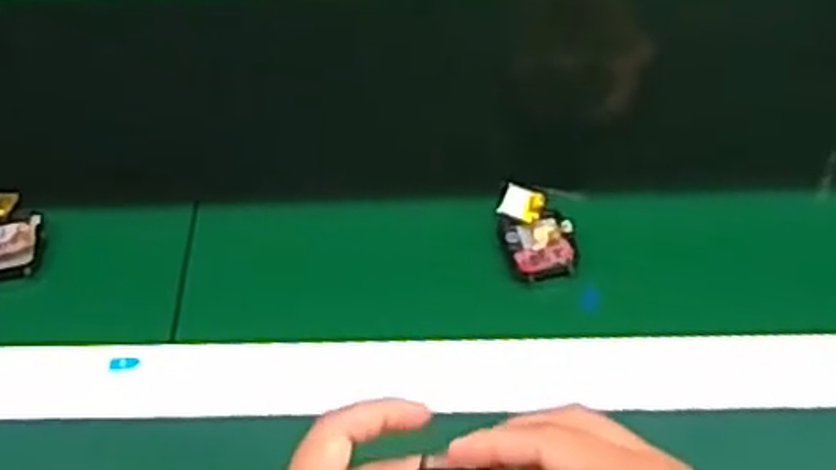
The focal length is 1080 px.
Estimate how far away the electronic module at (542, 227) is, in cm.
59.1
